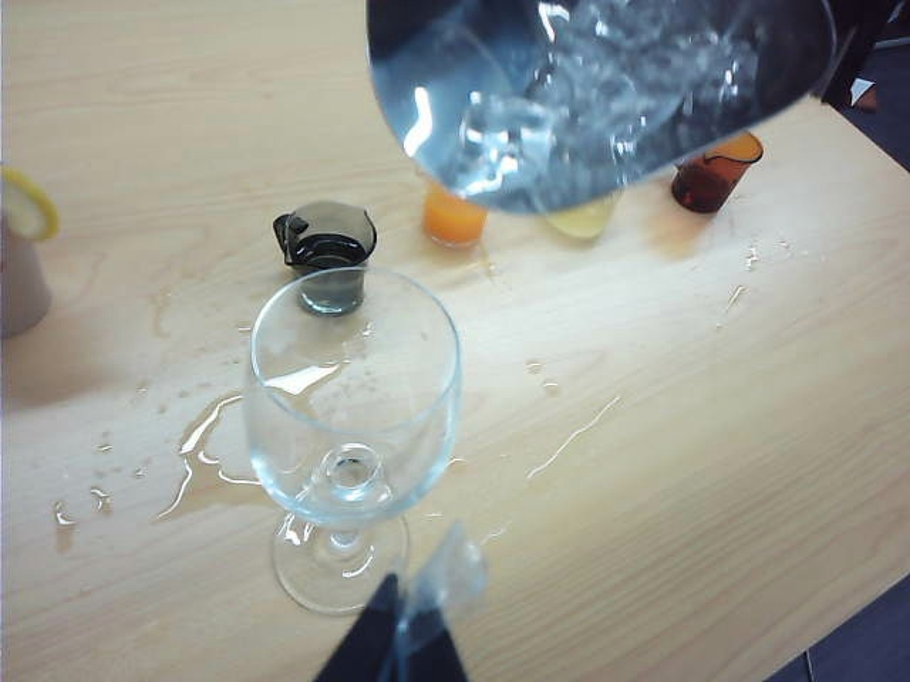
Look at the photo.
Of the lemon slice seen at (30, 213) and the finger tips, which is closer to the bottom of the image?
The finger tips
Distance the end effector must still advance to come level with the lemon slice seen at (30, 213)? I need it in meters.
Roughly 0.261 m
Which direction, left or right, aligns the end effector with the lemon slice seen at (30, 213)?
Left
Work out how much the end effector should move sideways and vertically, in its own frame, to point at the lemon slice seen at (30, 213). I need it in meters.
0.220 m to the left, 0.025 m down
